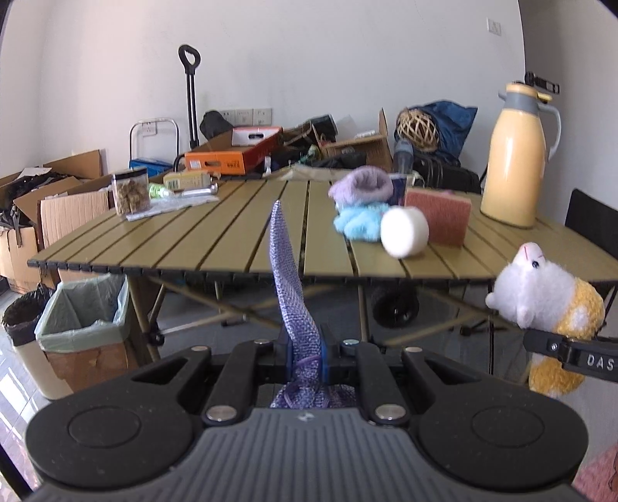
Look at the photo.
Measured from the camera, the closer of the yellow thermos and the pale green bag is the yellow thermos.
Seen from the camera, the purple woven cloth pouch lies at a depth of 13.5 centimetres.
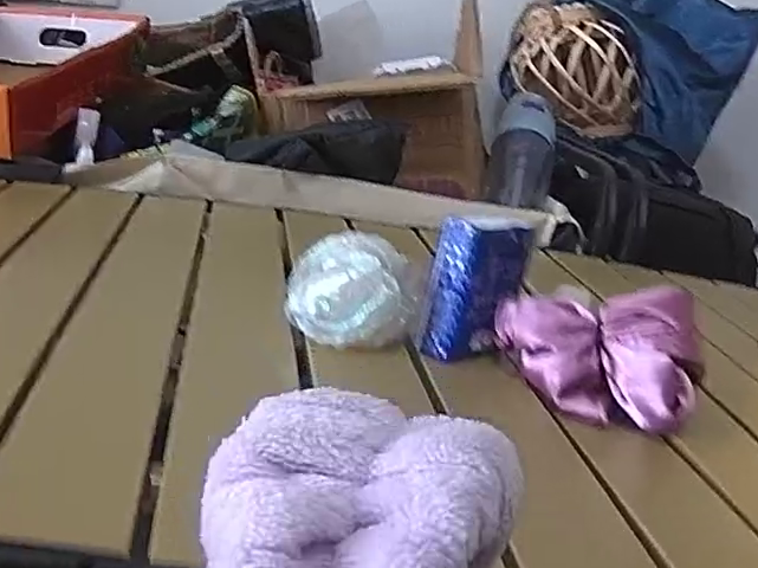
Measured from the camera, the closer of the crumpled plastic ball and the fluffy lilac cloth is the fluffy lilac cloth.
Seen from the camera, the purple satin bow lies at a depth of 41.6 centimetres.
